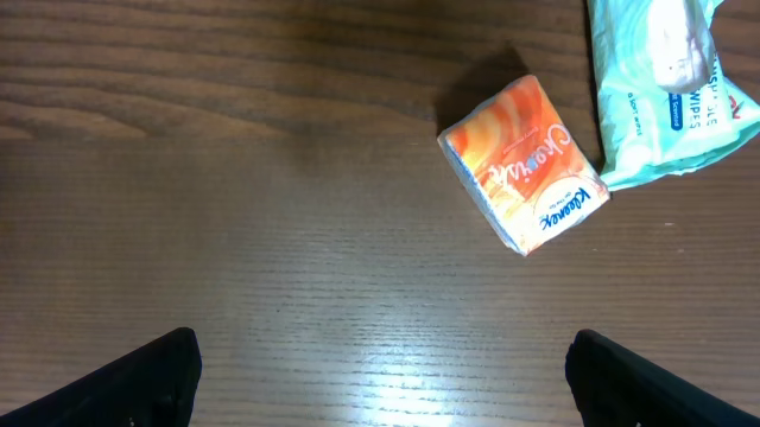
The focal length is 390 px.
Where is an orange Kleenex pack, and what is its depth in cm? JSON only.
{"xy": [537, 189], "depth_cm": 18.2}
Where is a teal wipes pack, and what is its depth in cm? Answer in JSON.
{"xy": [671, 132], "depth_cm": 18.0}
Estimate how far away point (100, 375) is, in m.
0.068
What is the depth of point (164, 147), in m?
0.206
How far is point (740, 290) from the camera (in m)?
0.224
